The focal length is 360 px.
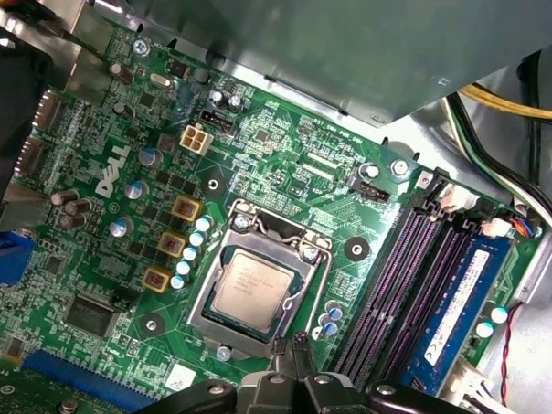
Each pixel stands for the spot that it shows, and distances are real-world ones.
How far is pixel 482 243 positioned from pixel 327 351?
0.088m

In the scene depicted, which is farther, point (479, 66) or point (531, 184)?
point (531, 184)

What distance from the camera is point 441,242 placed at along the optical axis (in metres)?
0.169

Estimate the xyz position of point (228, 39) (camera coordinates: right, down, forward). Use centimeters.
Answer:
(-2.0, -7.0, 15.2)

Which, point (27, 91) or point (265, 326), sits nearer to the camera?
point (27, 91)

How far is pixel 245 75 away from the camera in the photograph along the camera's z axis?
17.8cm

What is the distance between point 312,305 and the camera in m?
0.176

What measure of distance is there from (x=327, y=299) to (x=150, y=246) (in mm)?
90

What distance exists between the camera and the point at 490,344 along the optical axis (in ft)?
0.600

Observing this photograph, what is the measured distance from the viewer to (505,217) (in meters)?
0.169

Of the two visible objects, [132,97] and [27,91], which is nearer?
[27,91]

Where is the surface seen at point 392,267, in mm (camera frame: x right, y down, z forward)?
(56, 29, 173)

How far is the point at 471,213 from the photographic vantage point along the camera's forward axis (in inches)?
6.31

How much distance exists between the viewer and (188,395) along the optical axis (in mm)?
96

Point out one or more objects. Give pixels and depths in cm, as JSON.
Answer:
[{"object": "green motherboard", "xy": [280, 163], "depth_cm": 17.2}, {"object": "cpu", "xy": [250, 281], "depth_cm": 16.9}]

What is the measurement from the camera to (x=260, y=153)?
0.563 feet

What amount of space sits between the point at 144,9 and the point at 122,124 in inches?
2.04

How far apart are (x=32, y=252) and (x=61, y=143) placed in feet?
0.180
